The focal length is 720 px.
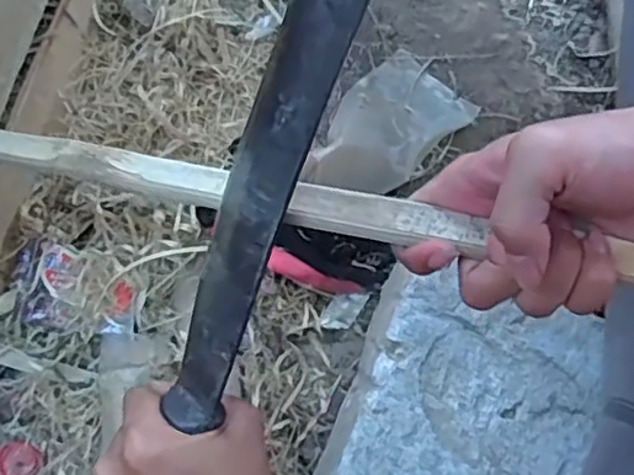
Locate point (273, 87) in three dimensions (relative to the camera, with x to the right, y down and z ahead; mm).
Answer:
(-19, -65, 310)

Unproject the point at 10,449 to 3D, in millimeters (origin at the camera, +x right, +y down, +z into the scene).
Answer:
(-246, 170, 582)

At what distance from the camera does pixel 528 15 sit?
2.146 feet

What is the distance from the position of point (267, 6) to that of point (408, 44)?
0.129 m

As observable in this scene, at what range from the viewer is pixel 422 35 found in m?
0.645

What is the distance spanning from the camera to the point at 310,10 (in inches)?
11.42

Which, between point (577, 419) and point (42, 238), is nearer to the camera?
point (577, 419)

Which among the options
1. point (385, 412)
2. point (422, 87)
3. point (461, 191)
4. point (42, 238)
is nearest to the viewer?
point (461, 191)

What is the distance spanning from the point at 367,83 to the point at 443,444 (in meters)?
0.314

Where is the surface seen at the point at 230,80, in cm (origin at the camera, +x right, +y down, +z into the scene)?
(-7.1, -13.0, 59.5)

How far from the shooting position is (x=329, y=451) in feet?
1.634

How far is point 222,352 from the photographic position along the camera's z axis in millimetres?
354

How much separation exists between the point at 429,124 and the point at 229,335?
329 mm

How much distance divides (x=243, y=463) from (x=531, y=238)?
0.635 ft

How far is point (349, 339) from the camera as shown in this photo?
58.3cm

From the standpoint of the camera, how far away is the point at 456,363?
478 millimetres

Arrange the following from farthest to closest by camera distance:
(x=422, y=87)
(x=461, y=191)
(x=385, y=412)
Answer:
(x=422, y=87), (x=385, y=412), (x=461, y=191)

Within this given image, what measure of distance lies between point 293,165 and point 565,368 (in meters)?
0.276

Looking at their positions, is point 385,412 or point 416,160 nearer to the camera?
point 385,412

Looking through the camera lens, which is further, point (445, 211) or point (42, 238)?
point (42, 238)

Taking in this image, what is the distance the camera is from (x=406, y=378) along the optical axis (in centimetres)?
47.1

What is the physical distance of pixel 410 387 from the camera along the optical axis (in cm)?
47.0

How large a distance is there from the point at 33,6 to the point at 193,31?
132mm
